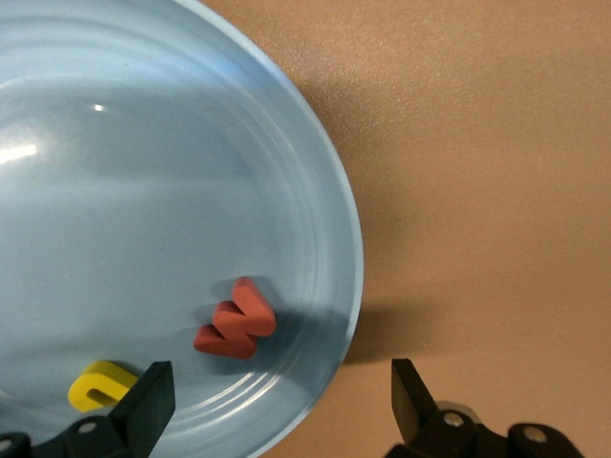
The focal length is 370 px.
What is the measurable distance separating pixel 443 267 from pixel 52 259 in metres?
0.160

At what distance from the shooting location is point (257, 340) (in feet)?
0.524

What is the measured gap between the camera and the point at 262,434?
0.486 feet

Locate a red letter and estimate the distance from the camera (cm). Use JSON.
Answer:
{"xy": [236, 324], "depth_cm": 14.9}

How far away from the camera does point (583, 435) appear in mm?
199

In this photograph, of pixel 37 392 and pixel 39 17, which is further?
pixel 37 392

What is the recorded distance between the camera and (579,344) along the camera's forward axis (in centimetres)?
18.0

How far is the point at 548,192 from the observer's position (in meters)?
0.154

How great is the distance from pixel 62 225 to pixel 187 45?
8.3 centimetres

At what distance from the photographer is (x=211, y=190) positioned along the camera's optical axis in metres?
0.139

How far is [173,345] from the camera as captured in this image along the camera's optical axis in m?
0.158

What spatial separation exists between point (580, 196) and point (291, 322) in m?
0.134

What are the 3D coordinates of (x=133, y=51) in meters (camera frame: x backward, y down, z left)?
(-0.119, -0.058, 0.057)

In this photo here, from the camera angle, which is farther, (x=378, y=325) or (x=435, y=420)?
(x=378, y=325)

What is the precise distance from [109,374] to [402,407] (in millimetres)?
120

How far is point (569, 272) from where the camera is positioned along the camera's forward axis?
167 millimetres

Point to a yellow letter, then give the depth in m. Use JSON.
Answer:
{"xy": [100, 384], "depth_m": 0.153}

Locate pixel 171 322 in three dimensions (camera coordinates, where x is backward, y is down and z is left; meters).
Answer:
(-0.155, 0.039, 0.057)

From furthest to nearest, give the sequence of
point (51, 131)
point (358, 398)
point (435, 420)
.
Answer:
point (358, 398), point (51, 131), point (435, 420)

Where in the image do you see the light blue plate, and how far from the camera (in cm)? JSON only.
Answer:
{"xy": [143, 191], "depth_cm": 13.7}
